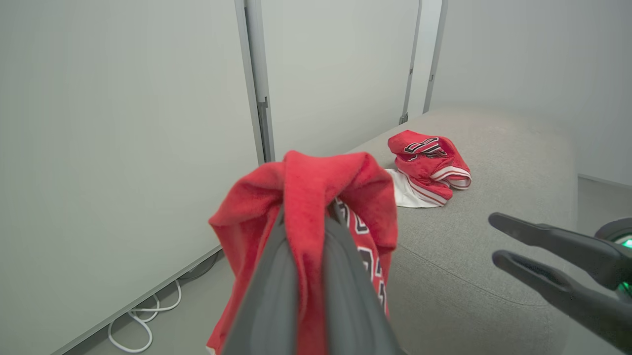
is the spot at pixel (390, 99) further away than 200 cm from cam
No
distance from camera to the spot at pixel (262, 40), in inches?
Approx. 26.1 in
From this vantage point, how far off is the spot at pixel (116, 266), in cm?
Approx. 55.3 cm
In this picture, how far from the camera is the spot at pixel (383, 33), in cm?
Approx. 107.8 cm
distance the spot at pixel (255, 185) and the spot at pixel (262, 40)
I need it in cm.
Approx. 69.1 cm
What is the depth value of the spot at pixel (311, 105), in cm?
Approx. 89.2 cm
